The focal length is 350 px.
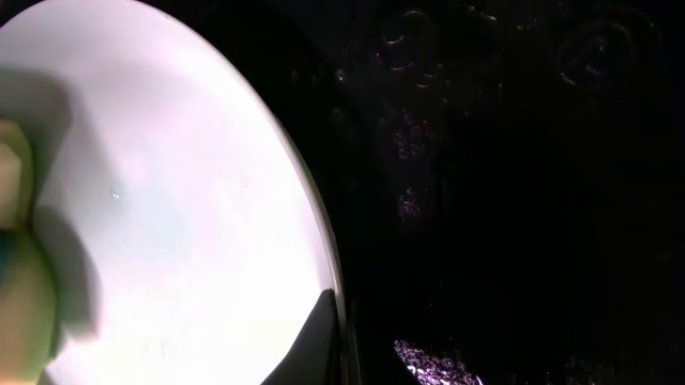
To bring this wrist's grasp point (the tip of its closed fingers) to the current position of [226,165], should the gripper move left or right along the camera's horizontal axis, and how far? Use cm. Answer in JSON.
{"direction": "left", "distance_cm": 3.7}

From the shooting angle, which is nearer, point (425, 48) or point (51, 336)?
point (425, 48)

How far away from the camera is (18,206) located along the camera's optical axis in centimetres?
15.1

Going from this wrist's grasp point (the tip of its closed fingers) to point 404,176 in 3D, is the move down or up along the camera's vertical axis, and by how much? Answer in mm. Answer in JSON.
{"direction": "up", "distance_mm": 39}

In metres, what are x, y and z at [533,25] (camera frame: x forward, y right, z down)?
(0.081, 0.046, -0.039)

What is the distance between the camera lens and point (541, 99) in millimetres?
81

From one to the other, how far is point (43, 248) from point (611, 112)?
214mm

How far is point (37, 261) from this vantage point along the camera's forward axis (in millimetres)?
151

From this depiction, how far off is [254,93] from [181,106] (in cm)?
3.0

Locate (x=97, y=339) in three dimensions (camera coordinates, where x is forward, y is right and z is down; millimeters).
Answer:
(145, -102, 63)

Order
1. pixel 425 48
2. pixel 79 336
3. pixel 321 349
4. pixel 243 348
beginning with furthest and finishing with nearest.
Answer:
pixel 79 336
pixel 243 348
pixel 425 48
pixel 321 349

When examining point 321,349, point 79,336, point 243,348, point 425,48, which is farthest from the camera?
point 79,336

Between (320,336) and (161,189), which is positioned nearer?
(320,336)

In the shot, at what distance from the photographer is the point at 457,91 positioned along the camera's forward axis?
0.088 metres

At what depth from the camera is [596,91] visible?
7.7cm

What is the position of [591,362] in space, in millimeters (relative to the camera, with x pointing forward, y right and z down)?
(82, 60, 41)

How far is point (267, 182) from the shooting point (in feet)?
0.356

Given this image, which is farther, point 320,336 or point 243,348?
point 243,348

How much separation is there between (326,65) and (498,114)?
4.9 cm

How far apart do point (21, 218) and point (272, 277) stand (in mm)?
128

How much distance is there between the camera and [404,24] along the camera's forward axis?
92 millimetres

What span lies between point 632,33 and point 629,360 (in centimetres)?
7.3

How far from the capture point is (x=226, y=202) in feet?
0.377

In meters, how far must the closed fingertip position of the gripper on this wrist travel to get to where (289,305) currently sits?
0.022

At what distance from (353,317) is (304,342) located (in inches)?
0.58

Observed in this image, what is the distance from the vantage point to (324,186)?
0.104 metres

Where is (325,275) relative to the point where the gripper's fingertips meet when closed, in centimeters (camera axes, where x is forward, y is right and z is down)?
(0.6, -0.4, -1.0)
